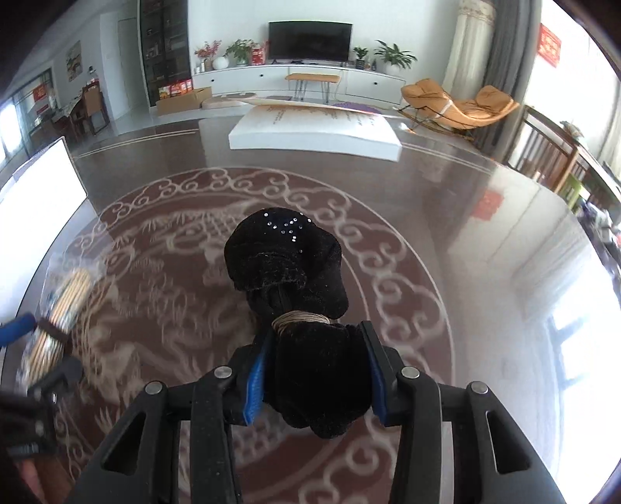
Point to any table, then give the depth in centimeters. If something is missing from the image, reply skip.
485,271, 15.8 cm
Can you tell how far the spot at 202,182 is from the camera (centimeters)? Digits only.
20.5
